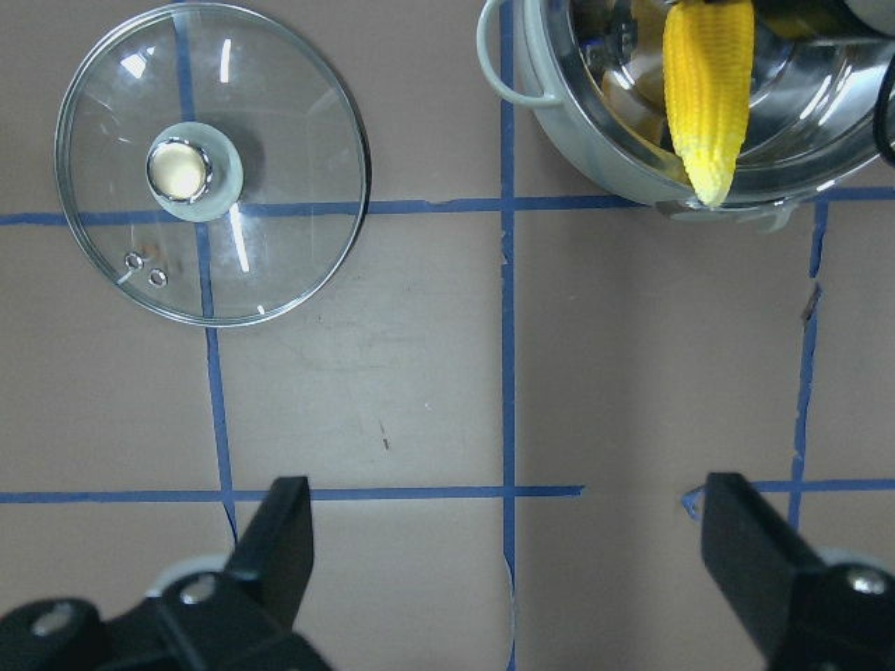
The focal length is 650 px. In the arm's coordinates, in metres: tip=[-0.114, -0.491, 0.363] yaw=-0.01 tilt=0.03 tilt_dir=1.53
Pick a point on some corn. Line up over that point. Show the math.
Corn: at (709, 35)
Going straight down, the gripper lands at: (483, 299)
Error right in the picture ~ 0.113 m
Error up in the picture ~ 0.153 m
Picture right, in the arm's axes = (cos(yaw), sin(yaw)) = (cos(-0.01), sin(-0.01)) = (1.000, -0.010)
Picture up, in the arm's axes = (-sin(yaw), cos(yaw)) = (0.010, 1.000)
Move = error right * picture right + error up * picture up = 0.113 * (1.000, -0.010) + 0.153 * (0.010, 1.000) = (0.115, 0.152) m
Goal = tip + move = (-0.114, -0.491) + (0.115, 0.152) = (0.001, -0.339) m
Distance to move = sqrt(0.115**2 + 0.152**2) = 0.191 m
Lined up before the move (within 0.02 m)? 0.191 >= 0.02, so no
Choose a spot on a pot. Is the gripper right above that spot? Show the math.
Pot: at (629, 160)
Going straight down, the gripper lands at: (483, 299)
Error right in the picture ~ 0.081 m
Error up in the picture ~ 0.095 m
Picture right, in the arm's axes = (cos(yaw), sin(yaw)) = (cos(-0.01), sin(-0.01)) = (1.000, -0.010)
Picture up, in the arm's axes = (-sin(yaw), cos(yaw)) = (0.010, 1.000)
Move = error right * picture right + error up * picture up = 0.081 * (1.000, -0.010) + 0.095 * (0.010, 1.000) = (0.082, 0.094) m
Goal = tip + move = (-0.114, -0.491) + (0.082, 0.094) = (-0.032, -0.397) m
Distance to move = sqrt(0.082**2 + 0.094**2) = 0.125 m
Lined up (within 0.02 m)? 0.125 >= 0.02, so no
